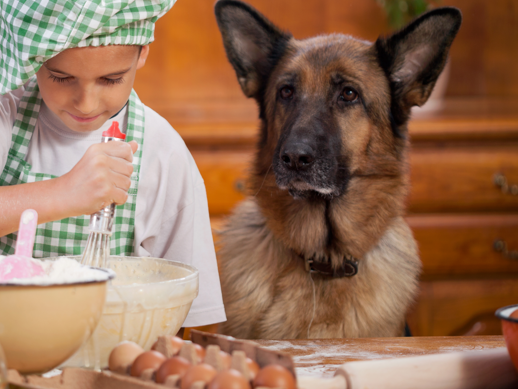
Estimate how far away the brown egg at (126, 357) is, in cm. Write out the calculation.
Endpoints: (134, 342), (112, 371)
Real size ~ 3.8 cm
Apparent size = sqrt((134 - 112)**2 + (371 - 342)**2) = 36 px
Focal length ~ 2230 px
Depth = focal length * real size / apparent size = 2230 * 3.8 / 36 = 235.4 cm
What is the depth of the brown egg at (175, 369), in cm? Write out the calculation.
Endpoints: (182, 357), (160, 383)
Real size ~ 3.5 cm
Apparent size = sqrt((182 - 160)**2 + (383 - 357)**2) = 34 px
Depth = focal length * real size / apparent size = 2230 * 3.5 / 34 = 229.6 cm
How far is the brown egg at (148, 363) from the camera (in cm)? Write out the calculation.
Endpoints: (157, 351), (135, 377)
Real size ~ 3.5 cm
Apparent size = sqrt((157 - 135)**2 + (377 - 351)**2) = 34 px
Depth = focal length * real size / apparent size = 2230 * 3.5 / 34 = 229.6 cm
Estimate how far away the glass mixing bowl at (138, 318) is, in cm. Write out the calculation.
Endpoints: (62, 365), (197, 271)
Real size ~ 17.9 cm
Apparent size = sqrt((197 - 62)**2 + (365 - 271)**2) = 165 px
Depth = focal length * real size / apparent size = 2230 * 17.9 / 165 = 241.9 cm
